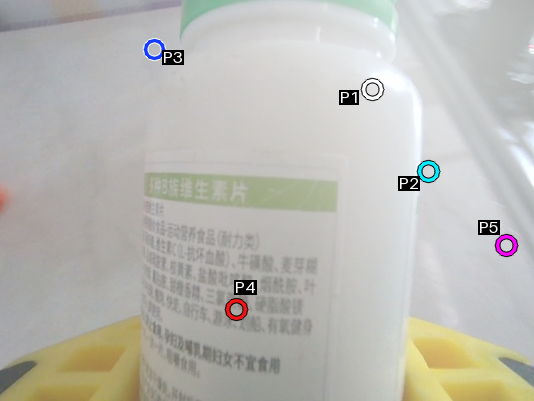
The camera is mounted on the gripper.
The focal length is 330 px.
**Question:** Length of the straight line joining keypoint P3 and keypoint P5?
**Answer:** Roughly 496 millimetres.

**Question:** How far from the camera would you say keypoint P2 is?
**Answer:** Roughly 299 millimetres.

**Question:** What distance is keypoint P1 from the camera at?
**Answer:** Roughly 46 millimetres.

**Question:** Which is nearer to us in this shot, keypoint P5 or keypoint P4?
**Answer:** Keypoint P4.

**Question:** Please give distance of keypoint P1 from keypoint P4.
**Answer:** Roughly 35 millimetres.

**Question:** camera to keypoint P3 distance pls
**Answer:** Roughly 486 millimetres.

